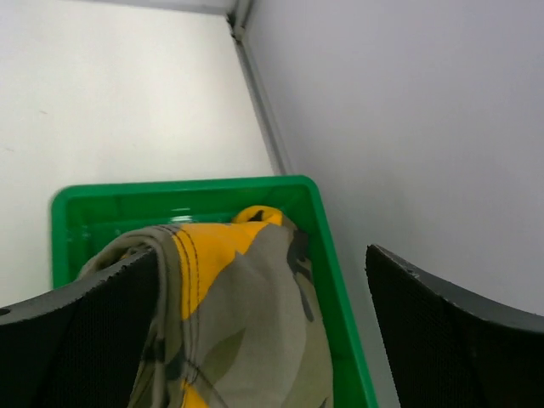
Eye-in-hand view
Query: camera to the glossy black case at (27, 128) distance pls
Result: No glossy black case in view, so I can't say.
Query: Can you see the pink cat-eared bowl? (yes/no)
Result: No
